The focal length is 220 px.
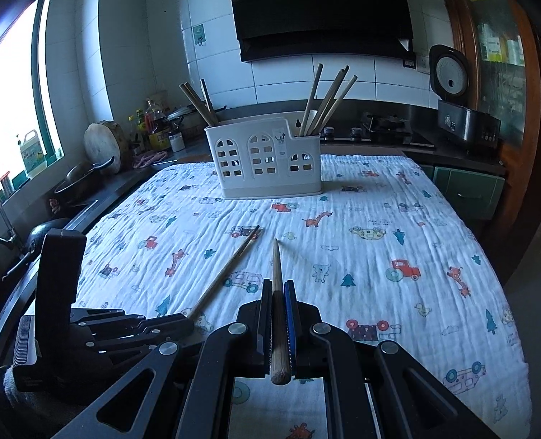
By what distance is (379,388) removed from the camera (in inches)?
1.89

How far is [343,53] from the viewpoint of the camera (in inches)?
34.09

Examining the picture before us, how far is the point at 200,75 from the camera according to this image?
3.529ft

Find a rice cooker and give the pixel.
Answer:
(452, 91)

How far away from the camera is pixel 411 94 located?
2.912ft

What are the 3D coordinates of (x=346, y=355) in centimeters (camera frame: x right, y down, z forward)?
(2.4, 4.3, 5.8)

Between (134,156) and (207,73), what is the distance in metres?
0.646

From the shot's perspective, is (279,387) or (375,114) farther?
(375,114)

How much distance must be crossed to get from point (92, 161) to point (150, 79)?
0.644 meters

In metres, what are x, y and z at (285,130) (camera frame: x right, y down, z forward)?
(0.023, -0.142, 0.331)

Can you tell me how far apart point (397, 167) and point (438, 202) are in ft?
0.523

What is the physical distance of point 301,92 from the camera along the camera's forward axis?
1.056 meters

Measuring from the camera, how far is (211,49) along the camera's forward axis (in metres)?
0.969

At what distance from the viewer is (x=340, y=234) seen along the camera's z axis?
11.42 inches

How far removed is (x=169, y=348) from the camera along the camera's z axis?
2.40 inches

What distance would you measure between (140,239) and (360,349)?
0.395 meters

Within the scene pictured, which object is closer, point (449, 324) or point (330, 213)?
point (449, 324)

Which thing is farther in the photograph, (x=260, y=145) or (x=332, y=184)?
(x=332, y=184)
